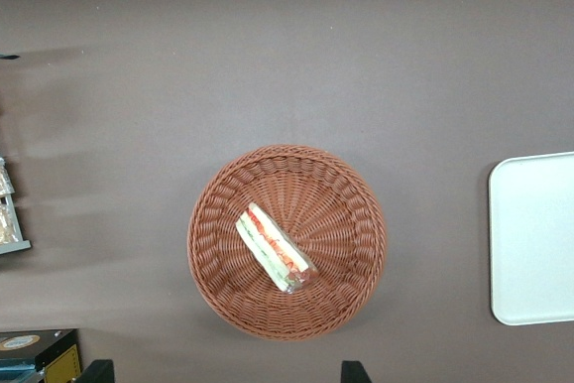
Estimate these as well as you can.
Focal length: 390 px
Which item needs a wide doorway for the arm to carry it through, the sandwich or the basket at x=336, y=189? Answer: The basket
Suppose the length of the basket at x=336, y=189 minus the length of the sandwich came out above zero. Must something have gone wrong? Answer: No
